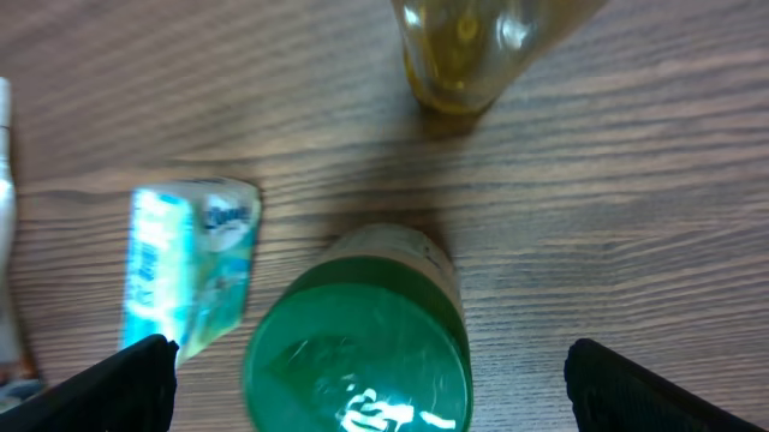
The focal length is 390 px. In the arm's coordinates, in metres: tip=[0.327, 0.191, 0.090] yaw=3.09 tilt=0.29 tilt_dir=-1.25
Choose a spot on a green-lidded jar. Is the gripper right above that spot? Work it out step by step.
Green-lidded jar: at (356, 366)
Spot straight below the gripper: (384, 340)
Gap right in the image ≈ -0.008 m
Gap up in the image ≈ -0.008 m
Image right, in the arm's axes = (cos(yaw), sin(yaw)) = (cos(3.09), sin(3.09)) = (-0.999, 0.052)
Image up, in the arm's axes = (-sin(yaw), cos(yaw)) = (-0.052, -0.999)
Move = gap right × image right + gap up × image up = -0.008 × (-0.999, 0.052) + (-0.008) × (-0.052, -0.999) = (0.008, 0.008) m
Goal = tip + move = (0.327, 0.191) + (0.008, 0.008) = (0.335, 0.199) m
Distance to move = √(0.008² + 0.008²) = 0.011 m
Lined up (within 0.02 m)? 0.011 < 0.02, so yes
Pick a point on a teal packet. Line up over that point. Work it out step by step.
Teal packet: at (194, 215)
Spot straight below the gripper: (384, 340)
Gap right in the image ≈ -0.073 m
Gap up in the image ≈ 0.027 m
Image right, in the arm's axes = (cos(yaw), sin(yaw)) = (cos(3.09), sin(3.09)) = (-0.999, 0.052)
Image up, in the arm's axes = (-sin(yaw), cos(yaw)) = (-0.052, -0.999)
Move = gap right × image right + gap up × image up = -0.073 × (-0.999, 0.052) + 0.027 × (-0.052, -0.999) = (0.072, -0.031) m
Goal = tip + move = (0.327, 0.191) + (0.072, -0.031) = (0.399, 0.160) m
Distance to move = √(0.072² + (-0.031)²) = 0.078 m
Lined up before moving (within 0.02 m)? 0.078 ≥ 0.02, so no
